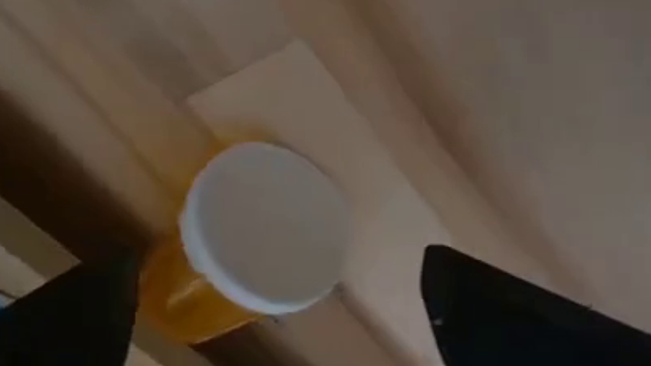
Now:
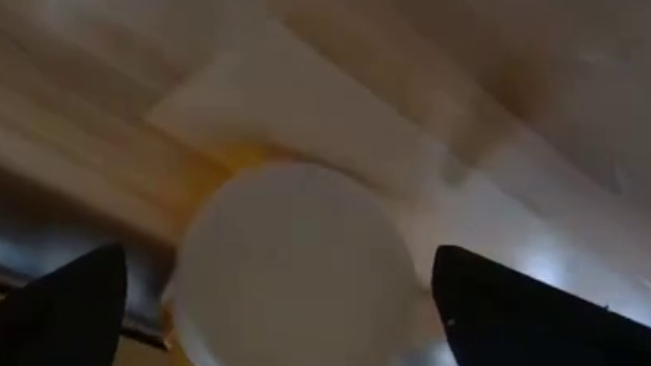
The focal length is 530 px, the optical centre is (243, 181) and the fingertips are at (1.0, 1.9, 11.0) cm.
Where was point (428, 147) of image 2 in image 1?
[380, 158]
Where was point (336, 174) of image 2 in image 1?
[304, 160]
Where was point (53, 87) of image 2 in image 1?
[127, 63]
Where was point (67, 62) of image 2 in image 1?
[149, 46]
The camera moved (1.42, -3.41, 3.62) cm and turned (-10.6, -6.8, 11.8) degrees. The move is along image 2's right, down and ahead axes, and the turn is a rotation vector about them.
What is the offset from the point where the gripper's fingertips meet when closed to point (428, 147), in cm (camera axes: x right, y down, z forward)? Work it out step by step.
Match in image 1: (380, 158)
Lens distortion: small
Without the rotation = (380, 158) rotated by (10.6, 6.8, -11.8) degrees = (436, 19)
Disparity in y = 19 - 147 = -128 px
Pixels from centre = 19 - 181 = -162 px
Depth = (focal length · move down - pixels from centre · move ahead) / disparity = (530 · (-3.41) - (-162) · 3.62) / (-128) = (-1807.3 - (-586.44)) / (-128) = -1220.86 / (-128) = 9.5 cm
Right of the camera = (x - centre x) · depth / focal length = (428 - 243) · 9.5 / 530 = 3.3 cm
Down from the camera = (y - centre y) · depth / focal length = (147 - 181) · 9.5 / 530 = -0.6 cm
Offset = (right, down, depth) - fingertips = (3.3, -0.6, 9.5) - (1.0, 1.9, 11.0) = (2.3, -2.5, -1.5) cm
Between the fingers? no
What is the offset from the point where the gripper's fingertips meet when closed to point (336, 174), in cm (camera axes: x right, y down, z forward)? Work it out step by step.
Match in image 1: (304, 160)
Lens distortion: small
Without the rotation = (304, 160) rotated by (10.6, 6.8, -11.8) degrees = (355, 40)
Disparity in y = 40 - 174 = -134 px
Pixels from centre = 40 - 181 = -141 px
Depth = (focal length · move down - pixels from centre · move ahead) / disparity = (530 · (-3.41) - (-141) · 3.62) / (-134) = (-1807.3 - (-510.42)) / (-134) = -1296.88 / (-134) = 9.7 cm
Right of the camera = (x - centre x) · depth / focal length = (336 - 243) · 9.7 / 530 = 1.7 cm
Down from the camera = (y - centre y) · depth / focal length = (174 - 181) · 9.7 / 530 = -0.1 cm
Offset = (right, down, depth) - fingertips = (1.7, -0.1, 9.7) - (1.0, 1.9, 11.0) = (0.7, -2.0, -1.3) cm
Between the fingers? no
